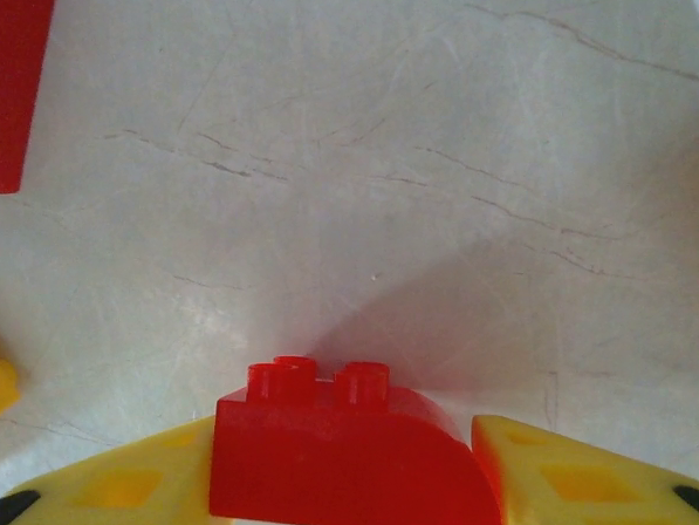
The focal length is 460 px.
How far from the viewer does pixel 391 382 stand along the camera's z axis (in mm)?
103

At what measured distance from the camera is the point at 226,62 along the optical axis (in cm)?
8.8

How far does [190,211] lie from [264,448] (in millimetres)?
51

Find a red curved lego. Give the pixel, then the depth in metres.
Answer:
(350, 465), 0.073 metres

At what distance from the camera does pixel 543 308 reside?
0.094 m

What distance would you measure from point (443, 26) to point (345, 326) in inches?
2.42

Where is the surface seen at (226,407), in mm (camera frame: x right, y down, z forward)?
(-21, 25, 78)

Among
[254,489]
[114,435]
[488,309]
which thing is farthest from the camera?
[114,435]

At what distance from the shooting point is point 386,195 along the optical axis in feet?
0.300

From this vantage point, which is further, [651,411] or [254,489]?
[651,411]

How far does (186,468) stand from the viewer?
69 mm

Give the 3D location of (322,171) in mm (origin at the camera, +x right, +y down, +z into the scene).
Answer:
(-5, -18, 92)

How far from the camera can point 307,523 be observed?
73mm

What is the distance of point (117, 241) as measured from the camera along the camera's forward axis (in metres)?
0.103

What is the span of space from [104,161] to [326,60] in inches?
2.05

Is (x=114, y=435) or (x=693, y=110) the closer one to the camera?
(x=693, y=110)

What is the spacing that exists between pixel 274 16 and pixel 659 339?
0.321 ft

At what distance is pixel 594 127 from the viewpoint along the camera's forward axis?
8.3cm
